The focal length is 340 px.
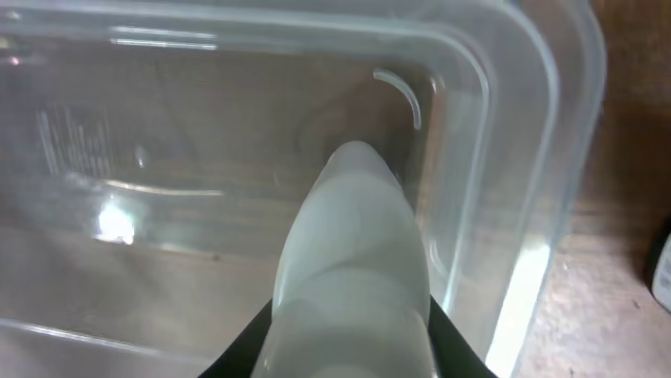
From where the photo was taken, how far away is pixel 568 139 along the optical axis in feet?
0.487

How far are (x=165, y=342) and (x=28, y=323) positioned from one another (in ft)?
0.356

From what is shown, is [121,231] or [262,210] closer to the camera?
[262,210]

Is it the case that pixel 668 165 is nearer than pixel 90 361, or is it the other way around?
pixel 668 165

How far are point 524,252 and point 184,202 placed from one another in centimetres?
18.0

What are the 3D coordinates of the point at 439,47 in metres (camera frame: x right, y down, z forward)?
(0.046, -0.060, 0.146)

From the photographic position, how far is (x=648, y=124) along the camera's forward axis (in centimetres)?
14.1

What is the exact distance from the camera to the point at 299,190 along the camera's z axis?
0.175 meters

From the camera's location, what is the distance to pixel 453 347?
65 millimetres

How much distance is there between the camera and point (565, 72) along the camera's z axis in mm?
141

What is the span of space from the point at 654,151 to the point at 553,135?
0.041m

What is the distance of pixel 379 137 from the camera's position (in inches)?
6.32

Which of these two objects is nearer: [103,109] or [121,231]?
[103,109]

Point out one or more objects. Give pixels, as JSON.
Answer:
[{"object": "white bottle", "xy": [351, 261]}]

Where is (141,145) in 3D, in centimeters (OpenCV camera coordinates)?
(-10.3, -2.3, 18.3)

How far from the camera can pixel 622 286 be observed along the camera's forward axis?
163 millimetres

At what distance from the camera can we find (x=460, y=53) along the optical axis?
0.145m

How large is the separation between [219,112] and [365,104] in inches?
2.86
